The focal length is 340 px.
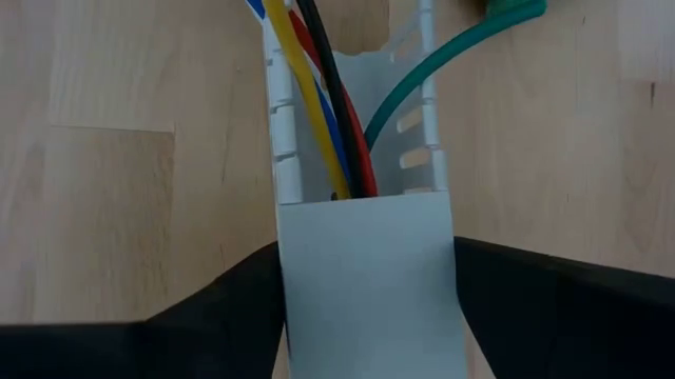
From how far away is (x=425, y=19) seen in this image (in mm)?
106

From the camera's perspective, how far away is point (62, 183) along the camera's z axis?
11.0cm

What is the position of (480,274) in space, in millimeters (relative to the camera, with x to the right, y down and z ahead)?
(34, 20, 84)

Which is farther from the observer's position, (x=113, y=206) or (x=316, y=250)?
(x=113, y=206)

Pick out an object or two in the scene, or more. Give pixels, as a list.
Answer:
- cables (334,96)

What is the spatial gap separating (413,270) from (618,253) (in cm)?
12.6

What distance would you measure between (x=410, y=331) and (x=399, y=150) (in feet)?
0.193

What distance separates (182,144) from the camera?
118 mm

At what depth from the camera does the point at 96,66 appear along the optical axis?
0.112 m

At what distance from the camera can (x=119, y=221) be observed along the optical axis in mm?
114

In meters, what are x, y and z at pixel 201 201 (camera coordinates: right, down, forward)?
(-0.048, 0.003, 0.119)

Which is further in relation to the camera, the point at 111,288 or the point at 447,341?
the point at 111,288

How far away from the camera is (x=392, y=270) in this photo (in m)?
0.091

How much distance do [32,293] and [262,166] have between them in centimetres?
8.3

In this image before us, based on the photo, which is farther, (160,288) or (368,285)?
(160,288)

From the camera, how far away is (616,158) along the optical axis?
0.508 feet

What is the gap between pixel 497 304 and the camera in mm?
79

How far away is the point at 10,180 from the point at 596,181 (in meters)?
0.224
